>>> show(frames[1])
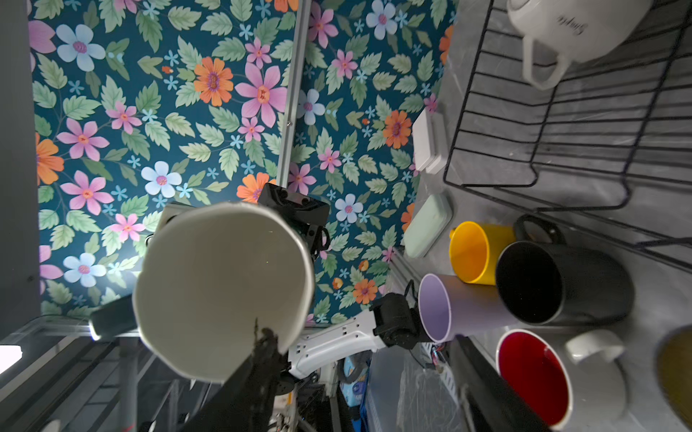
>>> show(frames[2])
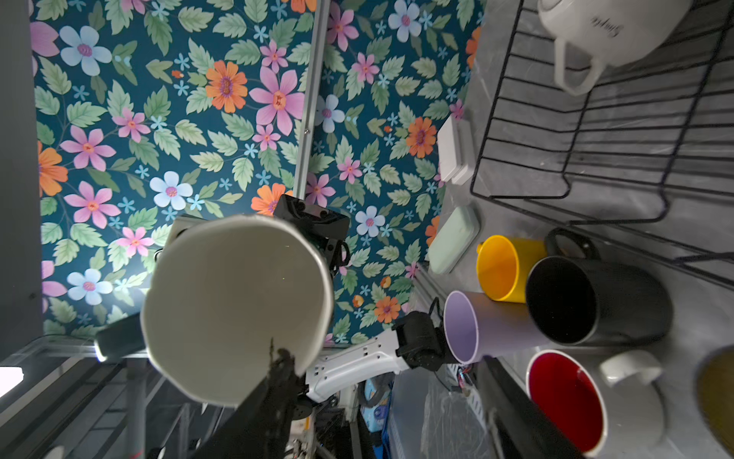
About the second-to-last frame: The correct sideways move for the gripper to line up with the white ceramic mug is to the right.
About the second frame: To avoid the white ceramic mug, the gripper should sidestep left.
